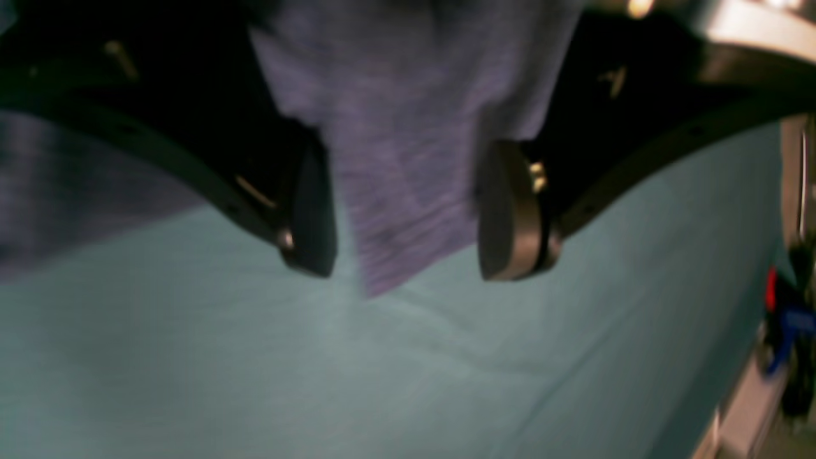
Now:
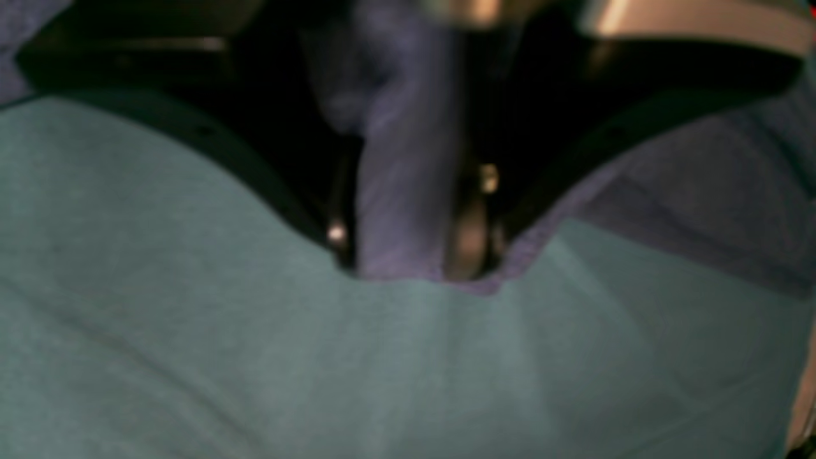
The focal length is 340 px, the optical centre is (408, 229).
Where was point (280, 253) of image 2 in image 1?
[454, 213]
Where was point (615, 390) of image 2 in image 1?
[656, 240]
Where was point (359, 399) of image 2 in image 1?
[515, 296]
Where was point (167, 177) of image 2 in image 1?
[388, 183]
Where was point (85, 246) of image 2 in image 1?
[361, 245]
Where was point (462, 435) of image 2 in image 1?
[574, 301]
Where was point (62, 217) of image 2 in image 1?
[344, 231]
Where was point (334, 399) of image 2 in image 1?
[503, 300]
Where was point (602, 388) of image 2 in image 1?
[648, 241]
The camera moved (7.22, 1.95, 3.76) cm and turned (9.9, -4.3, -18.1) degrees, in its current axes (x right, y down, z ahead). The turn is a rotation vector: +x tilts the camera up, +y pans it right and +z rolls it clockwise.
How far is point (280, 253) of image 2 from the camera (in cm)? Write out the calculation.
In image 1: (454, 213)
Lens distortion: small
Without the rotation = (454, 213) rotated by (-9.9, 4.3, 18.1) degrees = (474, 291)
Parallax in x = 474 - 280 = 194 px
Pixels from centre = 474 - 408 = 66 px
Depth = (focal length × move right - pixels from centre × move ahead) / parallax = (340 × 7.22 - 66 × 3.76) / 194 = (2454.8 - 248.16) / 194 = 2206.64 / 194 = 11.4 cm
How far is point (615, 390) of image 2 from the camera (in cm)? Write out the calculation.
In image 1: (656, 240)
Lens distortion: small
Without the rotation = (656, 240) rotated by (-9.9, 4.3, 18.1) degrees = (682, 391)
Parallax in x = 682 - 615 = 67 px
Pixels from centre = 682 - 408 = 274 px
Depth = (focal length × move right - pixels from centre × move ahead) / parallax = (340 × 7.22 - 274 × 3.76) / 67 = (2454.8 - 1030.24) / 67 = 1424.56 / 67 = 21.3 cm
